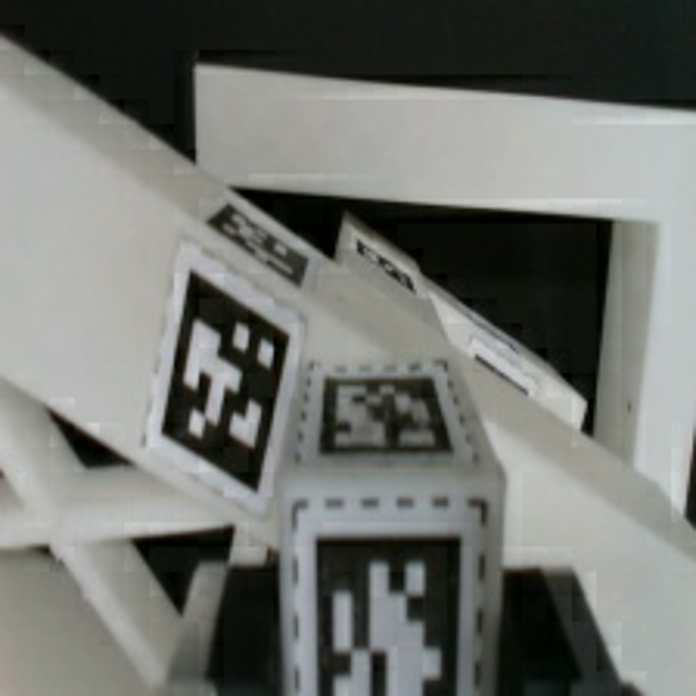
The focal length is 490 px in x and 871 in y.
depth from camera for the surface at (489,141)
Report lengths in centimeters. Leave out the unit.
15.3
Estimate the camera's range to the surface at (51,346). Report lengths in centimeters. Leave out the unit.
10.0
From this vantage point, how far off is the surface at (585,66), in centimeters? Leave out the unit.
17.9
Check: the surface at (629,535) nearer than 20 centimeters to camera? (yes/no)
yes
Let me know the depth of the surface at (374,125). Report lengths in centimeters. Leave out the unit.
15.3
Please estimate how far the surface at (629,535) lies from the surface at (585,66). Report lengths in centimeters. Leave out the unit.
11.0
